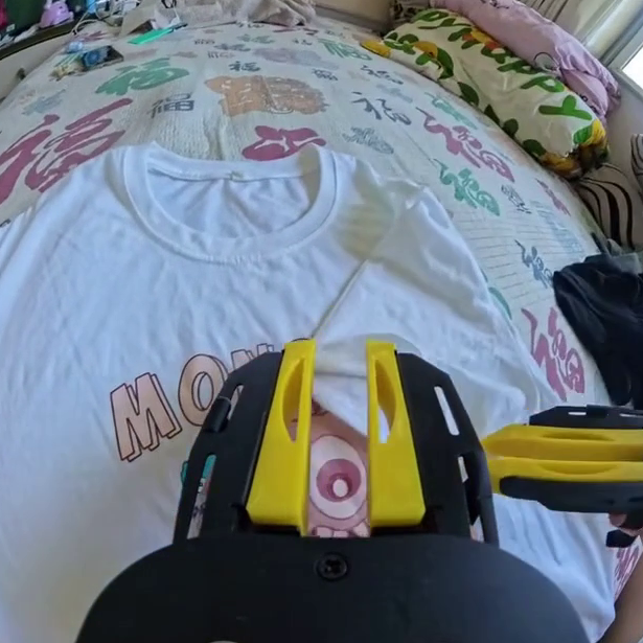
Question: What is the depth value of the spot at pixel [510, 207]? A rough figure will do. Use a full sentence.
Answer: Relative to the camera, the spot at pixel [510, 207] sits at a depth of 0.42 metres.

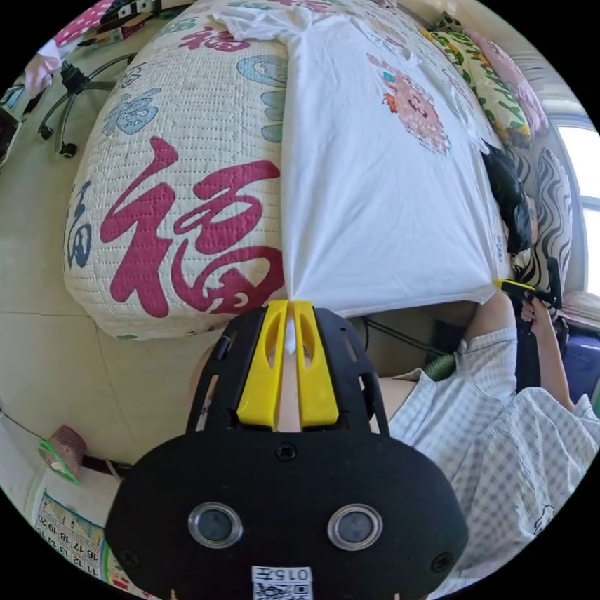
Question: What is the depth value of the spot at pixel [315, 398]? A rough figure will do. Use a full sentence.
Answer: Relative to the camera, the spot at pixel [315, 398] sits at a depth of 0.07 metres.

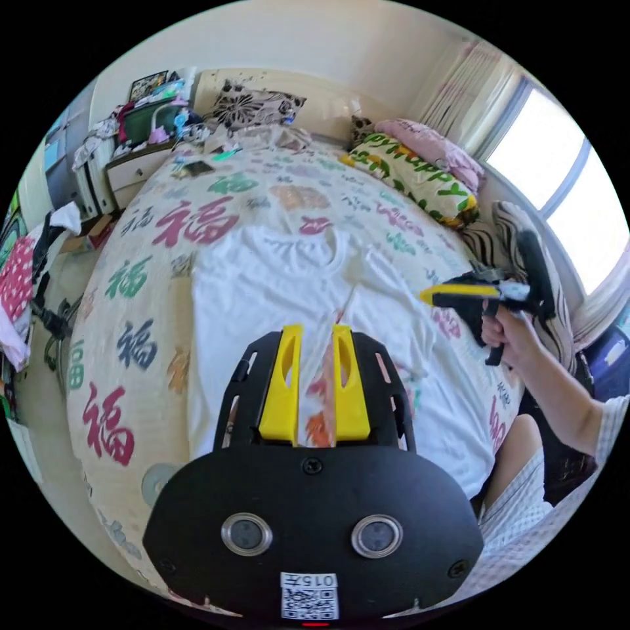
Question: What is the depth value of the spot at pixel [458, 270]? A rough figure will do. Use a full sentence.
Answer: Relative to the camera, the spot at pixel [458, 270] sits at a depth of 0.61 metres.

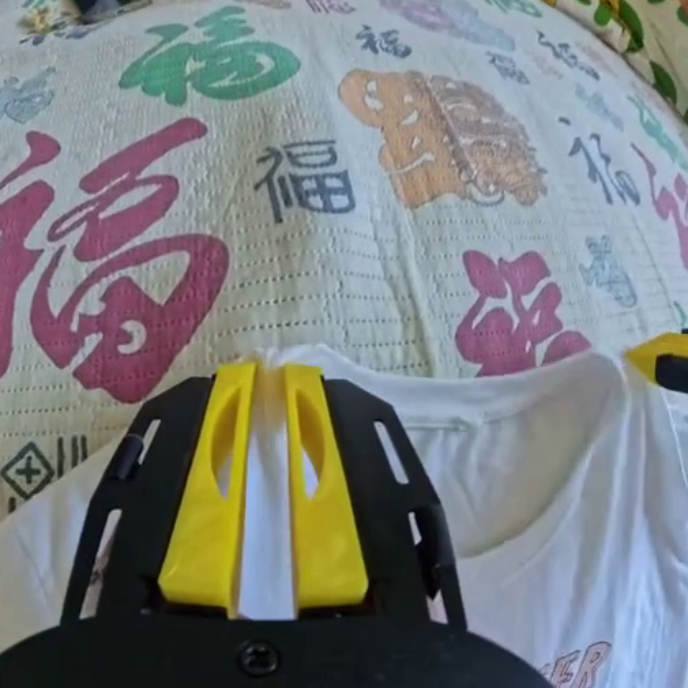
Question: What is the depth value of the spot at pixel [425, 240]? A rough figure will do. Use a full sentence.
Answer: Relative to the camera, the spot at pixel [425, 240] sits at a depth of 0.27 metres.

